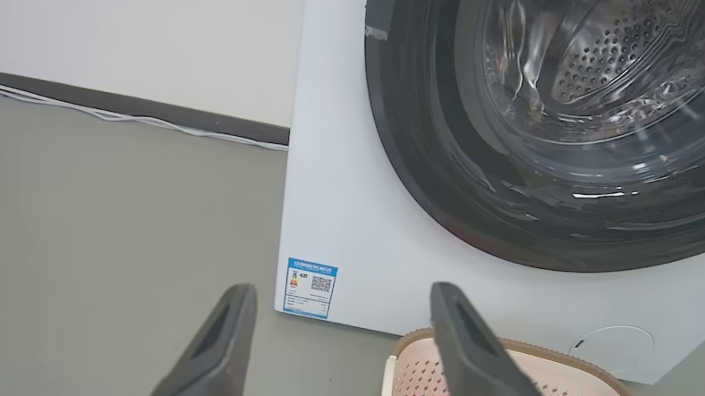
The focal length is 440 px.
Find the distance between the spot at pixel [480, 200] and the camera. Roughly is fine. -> 507 millimeters
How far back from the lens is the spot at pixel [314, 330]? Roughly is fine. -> 696 millimeters
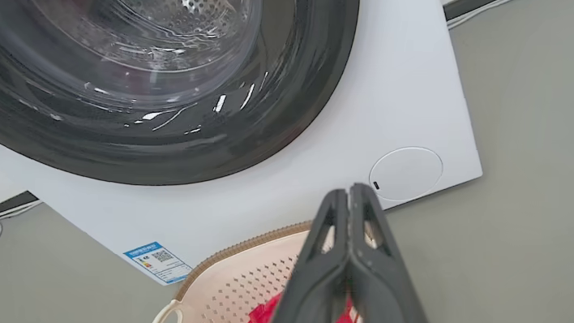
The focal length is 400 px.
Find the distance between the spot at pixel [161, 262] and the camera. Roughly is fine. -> 760 millimeters
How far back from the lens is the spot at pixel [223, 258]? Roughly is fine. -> 590 millimeters
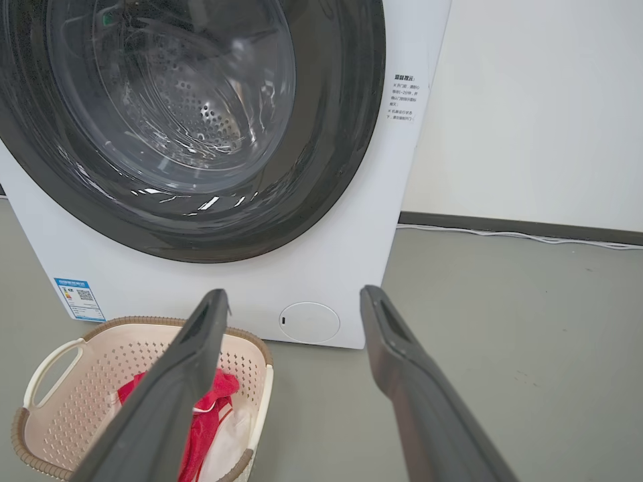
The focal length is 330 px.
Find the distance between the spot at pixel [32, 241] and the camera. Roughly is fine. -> 536 millimeters
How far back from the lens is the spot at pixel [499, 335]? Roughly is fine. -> 762 millimeters
